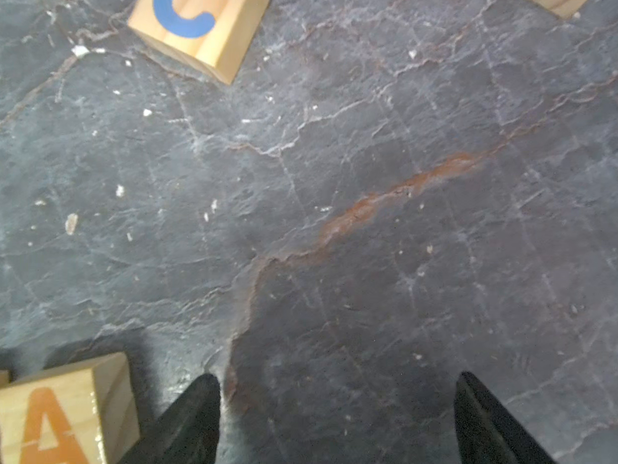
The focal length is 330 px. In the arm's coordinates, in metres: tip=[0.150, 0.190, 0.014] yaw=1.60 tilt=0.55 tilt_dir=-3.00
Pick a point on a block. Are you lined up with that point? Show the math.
Block: at (202, 4)
Where the gripper would land: (342, 387)
Error right in the picture ≈ -0.041 m
Error up in the picture ≈ 0.107 m
Picture right, in the arm's axes = (cos(yaw), sin(yaw)) = (cos(1.60), sin(1.60)) = (-0.029, 1.000)
Picture up, in the arm's axes = (-sin(yaw), cos(yaw)) = (-1.000, -0.029)
Move = error right × picture right + error up × picture up = -0.041 × (-0.029, 1.000) + 0.107 × (-1.000, -0.029) = (-0.106, -0.044) m
Target = tip + move = (0.150, 0.190) + (-0.106, -0.044) = (0.044, 0.146) m
Distance to move = √((-0.106)² + (-0.044)²) = 0.115 m
Lined up (within 0.02 m)? 0.115 ≥ 0.02, so no
